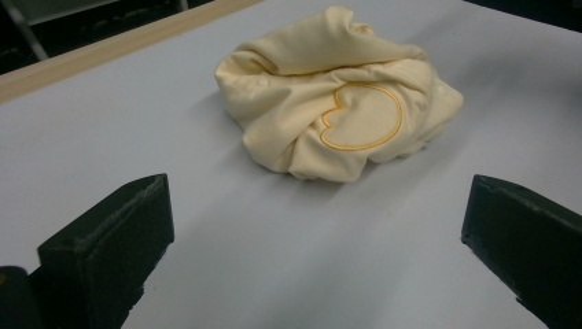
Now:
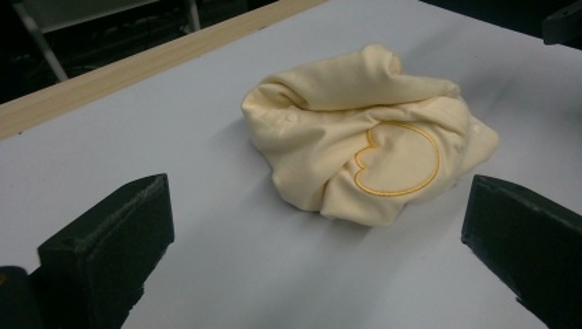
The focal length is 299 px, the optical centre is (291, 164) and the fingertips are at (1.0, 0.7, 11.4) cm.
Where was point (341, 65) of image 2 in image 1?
[305, 26]
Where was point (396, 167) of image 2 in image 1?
[359, 124]
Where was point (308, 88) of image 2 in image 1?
[276, 52]
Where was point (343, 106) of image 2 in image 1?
[311, 68]
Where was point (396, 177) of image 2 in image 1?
[359, 133]
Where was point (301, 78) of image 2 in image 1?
[269, 43]
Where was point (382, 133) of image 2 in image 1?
[348, 94]
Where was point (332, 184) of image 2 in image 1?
[300, 142]
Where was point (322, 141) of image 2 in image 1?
[288, 99]
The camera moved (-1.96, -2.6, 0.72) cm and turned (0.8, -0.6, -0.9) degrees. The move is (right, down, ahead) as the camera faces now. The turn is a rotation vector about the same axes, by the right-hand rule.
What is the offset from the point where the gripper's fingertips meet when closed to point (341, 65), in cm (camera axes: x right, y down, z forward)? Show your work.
Match in image 1: (305, 26)
Lens distortion: small
Corrected for the turn = (305, 26) rotated by (-0.8, 0.6, 0.9) degrees = (310, 31)
Disparity in y = 31 - 65 = -34 px
Pixels from centre = 31 - 164 = -133 px
Depth = (focal length × move down - pixels from centre × move ahead) / disparity = (299 × (-2.6) - (-133) × 0.72) / (-34) = (-777.4 - (-95.76)) / (-34) = -681.64 / (-34) = 20.0 cm
Right of the camera = (x - centre x) × depth / focal length = (341 - 291) × 20.0 / 299 = 3.3 cm
Down from the camera = (y - centre y) × depth / focal length = (65 - 164) × 20.0 / 299 = -6.6 cm
From the fingertips = (right, down, depth) - fingertips = (3.3, -6.6, 20.0) - (1.0, 0.7, 11.4) = (2.3, -7.3, 8.6) cm
Between the fingers? no
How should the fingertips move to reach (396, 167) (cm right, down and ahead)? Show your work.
Match in image 1: (359, 124)
Lens distortion: small
Corrected for the turn = (359, 124) rotated by (-0.8, 0.6, 0.9) degrees = (363, 129)
Disparity in y = 129 - 167 = -38 px
Pixels from centre = 129 - 164 = -35 px
Depth = (focal length × move down - pixels from centre × move ahead) / disparity = (299 × (-2.6) - (-35) × 0.72) / (-38) = (-777.4 - (-25.2)) / (-38) = -752.2 / (-38) = 19.8 cm
Right of the camera = (x - centre x) × depth / focal length = (396 - 291) × 19.8 / 299 = 7.0 cm
Down from the camera = (y - centre y) × depth / focal length = (167 - 164) × 19.8 / 299 = 0.2 cm
From the fingertips = (right, down, depth) - fingertips = (7.0, 0.2, 19.8) - (1.0, 0.7, 11.4) = (6.0, -0.5, 8.4) cm
Between the fingers? no
